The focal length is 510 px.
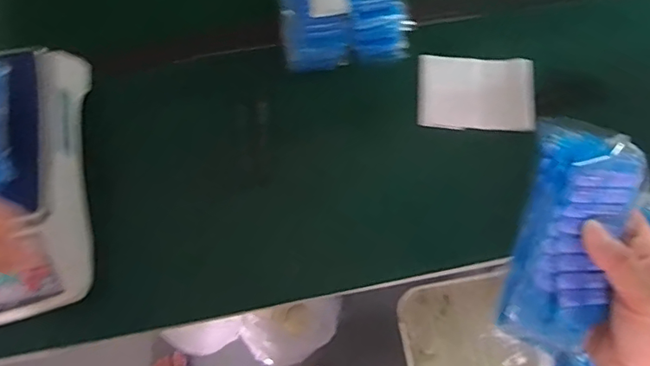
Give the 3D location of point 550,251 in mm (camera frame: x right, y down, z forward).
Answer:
(148, 45, 326)

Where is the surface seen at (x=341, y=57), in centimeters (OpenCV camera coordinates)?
(2.2, -16.7, 67.2)

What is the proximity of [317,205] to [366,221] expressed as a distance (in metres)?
0.069

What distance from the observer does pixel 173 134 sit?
673 mm

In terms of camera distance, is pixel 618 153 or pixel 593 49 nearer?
pixel 618 153

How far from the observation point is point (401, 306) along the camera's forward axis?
0.624 m

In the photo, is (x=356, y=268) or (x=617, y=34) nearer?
(x=356, y=268)

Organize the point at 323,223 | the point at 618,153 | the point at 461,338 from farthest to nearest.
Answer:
the point at 323,223, the point at 461,338, the point at 618,153

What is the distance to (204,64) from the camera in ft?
2.312

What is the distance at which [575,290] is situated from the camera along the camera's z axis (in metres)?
0.329

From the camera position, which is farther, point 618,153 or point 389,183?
point 389,183

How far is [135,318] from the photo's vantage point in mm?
629

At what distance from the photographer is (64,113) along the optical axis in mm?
602

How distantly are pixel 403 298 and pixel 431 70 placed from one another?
305mm

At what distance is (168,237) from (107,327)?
120 millimetres

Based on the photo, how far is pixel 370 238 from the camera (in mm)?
673

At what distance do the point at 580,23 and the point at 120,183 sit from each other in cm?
69.7

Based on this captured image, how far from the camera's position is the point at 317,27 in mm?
671

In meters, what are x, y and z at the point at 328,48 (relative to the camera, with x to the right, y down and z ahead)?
(0.005, -0.179, 0.669)

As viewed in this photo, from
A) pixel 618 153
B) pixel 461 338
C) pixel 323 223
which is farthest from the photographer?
pixel 323 223

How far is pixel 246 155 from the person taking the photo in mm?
678

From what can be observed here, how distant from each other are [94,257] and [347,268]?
0.986 feet

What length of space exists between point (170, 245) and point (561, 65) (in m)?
0.610
